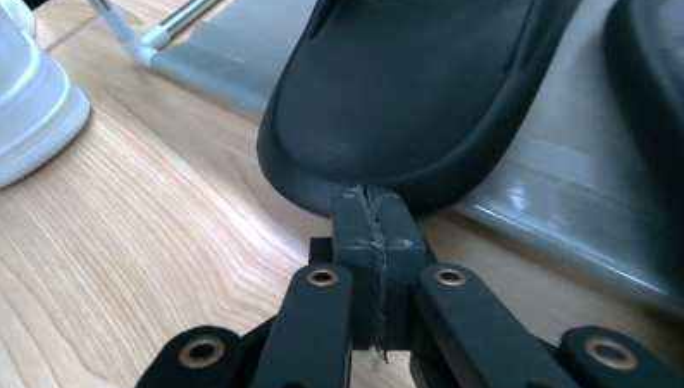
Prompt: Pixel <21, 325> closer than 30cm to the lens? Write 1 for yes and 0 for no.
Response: 1

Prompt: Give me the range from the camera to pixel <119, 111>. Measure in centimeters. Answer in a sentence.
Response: In camera coordinates, pixel <119, 111> has a depth of 21.3cm.

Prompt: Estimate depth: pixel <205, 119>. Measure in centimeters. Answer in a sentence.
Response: Looking through the camera, pixel <205, 119> is about 19.5cm away.

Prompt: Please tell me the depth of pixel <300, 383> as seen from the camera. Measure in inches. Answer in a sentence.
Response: Looking through the camera, pixel <300, 383> is about 1.9in away.

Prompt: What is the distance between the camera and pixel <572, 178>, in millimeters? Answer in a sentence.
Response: The camera is separated from pixel <572, 178> by 136mm.

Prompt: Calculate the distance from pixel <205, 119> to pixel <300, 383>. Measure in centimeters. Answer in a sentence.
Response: A string stretched from pixel <205, 119> to pixel <300, 383> would measure 17.3cm.

